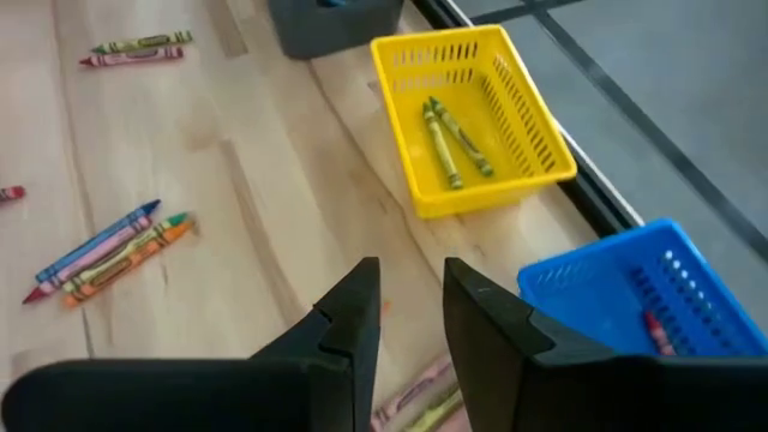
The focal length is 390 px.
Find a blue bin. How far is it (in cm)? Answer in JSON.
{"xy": [635, 313], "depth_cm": 26.8}
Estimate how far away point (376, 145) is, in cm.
33.3
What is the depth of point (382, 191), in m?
0.312
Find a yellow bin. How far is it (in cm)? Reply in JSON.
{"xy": [473, 114], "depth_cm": 34.5}
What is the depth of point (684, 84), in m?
1.539
